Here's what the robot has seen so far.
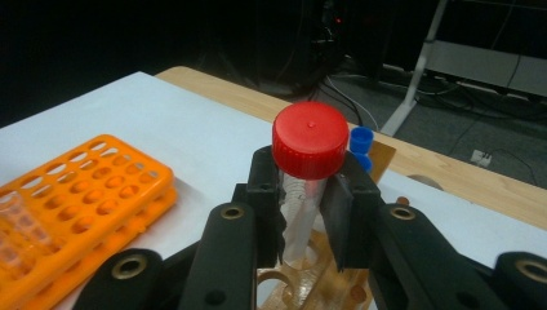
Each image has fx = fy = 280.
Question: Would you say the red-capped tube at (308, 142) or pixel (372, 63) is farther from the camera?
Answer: pixel (372, 63)

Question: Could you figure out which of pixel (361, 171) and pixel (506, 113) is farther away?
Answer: pixel (506, 113)

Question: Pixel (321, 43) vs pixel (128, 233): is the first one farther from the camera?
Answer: Yes.

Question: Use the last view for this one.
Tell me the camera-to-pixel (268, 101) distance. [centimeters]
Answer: 51.6

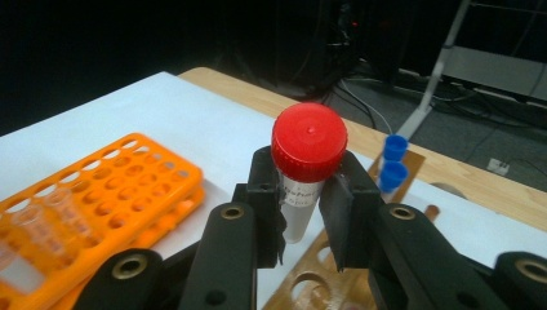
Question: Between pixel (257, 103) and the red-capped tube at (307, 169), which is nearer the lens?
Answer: red-capped tube at (307, 169)

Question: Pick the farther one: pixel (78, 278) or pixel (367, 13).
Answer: pixel (367, 13)

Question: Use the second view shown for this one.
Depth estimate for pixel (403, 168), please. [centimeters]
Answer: 18.7

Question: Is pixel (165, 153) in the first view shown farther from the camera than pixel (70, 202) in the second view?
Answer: Yes.

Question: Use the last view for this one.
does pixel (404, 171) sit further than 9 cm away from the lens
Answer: Yes.

